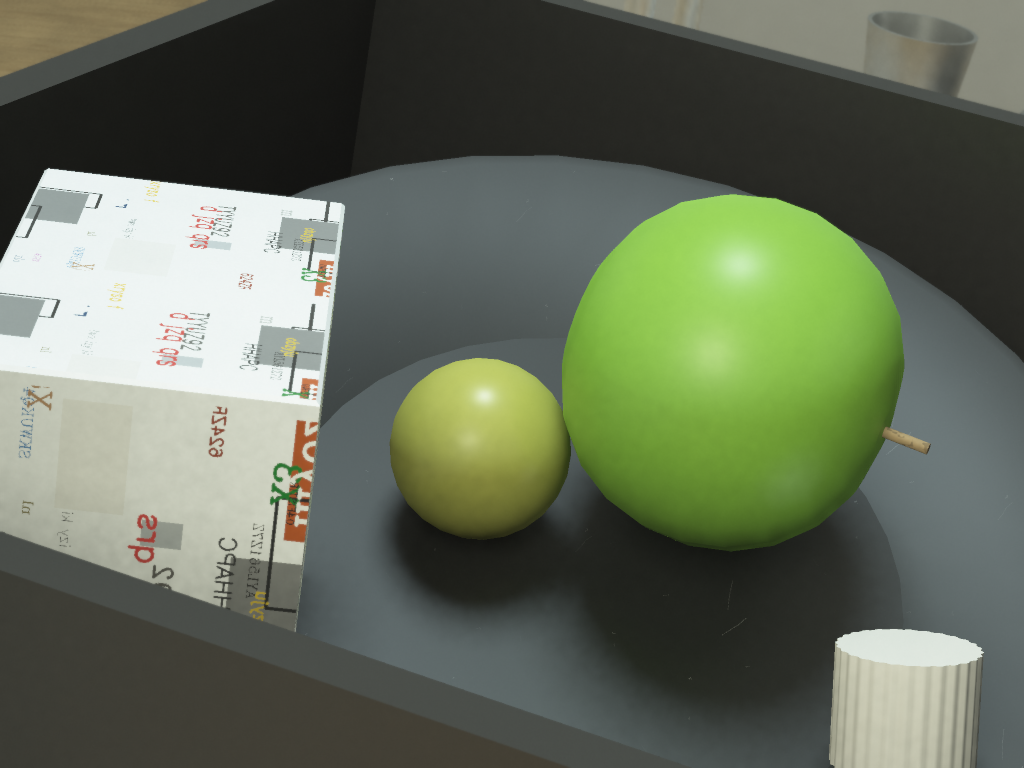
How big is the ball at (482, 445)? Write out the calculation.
Physical size ≈ 3.9 cm
Opposite edges: (416, 512), (543, 385)
Size in the image = √((543 − 416)² + (512 − 385)²) = 180 px
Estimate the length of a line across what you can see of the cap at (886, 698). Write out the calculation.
Physical size ≈ 3.0 cm
Opposite edges: (832, 696), (980, 704)
Size in the image = √((980 − 832)² + (704 − 696)²) = 148 px
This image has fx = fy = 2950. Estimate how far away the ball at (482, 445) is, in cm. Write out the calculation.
Distance = focal length × physical size ÷ size in the image = 2950 × 3.9 ÷ 180 = 63.9 cm
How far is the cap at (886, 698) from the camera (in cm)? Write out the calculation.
Distance = focal length × physical size ÷ size in the image = 2950 × 3.0 ÷ 148 = 59.8 cm
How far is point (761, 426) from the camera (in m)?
0.60
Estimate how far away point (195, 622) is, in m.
0.43
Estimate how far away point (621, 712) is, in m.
0.63
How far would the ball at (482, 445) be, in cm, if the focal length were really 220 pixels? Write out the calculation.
Distance = focal length × physical size ÷ size in the image = 220 × 3.9 ÷ 180 = 4.8 cm
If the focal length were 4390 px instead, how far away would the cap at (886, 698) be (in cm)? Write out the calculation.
Distance = focal length × physical size ÷ size in the image = 4390 × 3.0 ÷ 148 = 89.0 cm
